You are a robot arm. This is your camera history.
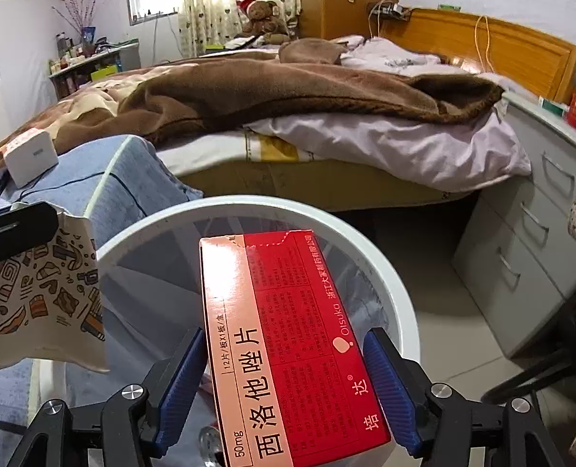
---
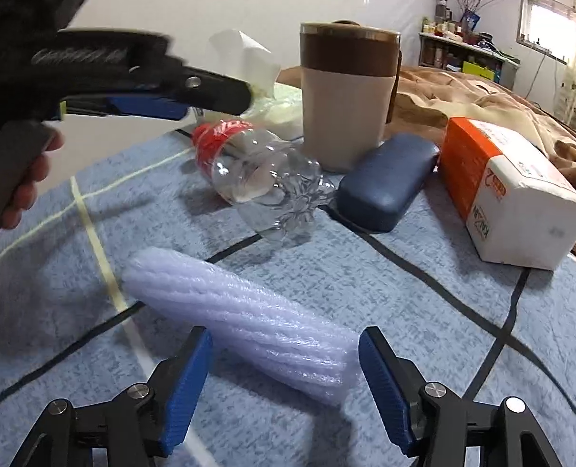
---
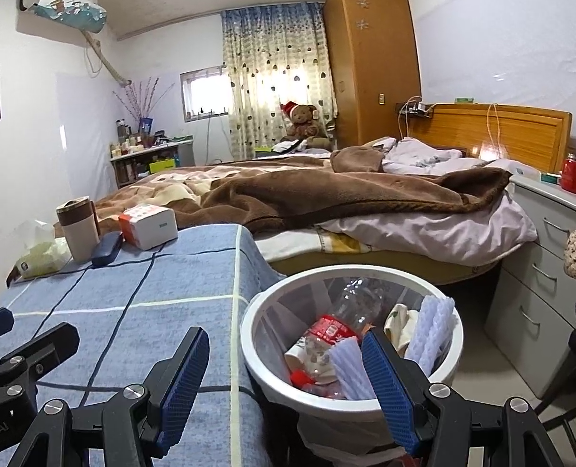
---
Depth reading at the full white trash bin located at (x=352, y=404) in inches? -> 7.6
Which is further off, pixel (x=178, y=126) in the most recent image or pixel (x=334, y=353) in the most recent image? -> pixel (x=178, y=126) in the most recent image
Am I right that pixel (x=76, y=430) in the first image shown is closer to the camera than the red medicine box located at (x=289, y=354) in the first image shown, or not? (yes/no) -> yes
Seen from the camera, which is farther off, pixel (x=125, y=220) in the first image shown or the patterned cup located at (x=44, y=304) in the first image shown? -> pixel (x=125, y=220) in the first image shown
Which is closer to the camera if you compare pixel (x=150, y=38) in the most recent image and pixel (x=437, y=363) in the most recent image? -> pixel (x=437, y=363) in the most recent image
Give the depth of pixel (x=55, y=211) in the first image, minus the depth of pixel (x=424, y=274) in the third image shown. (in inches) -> -26.6
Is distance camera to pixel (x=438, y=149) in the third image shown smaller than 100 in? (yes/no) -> yes
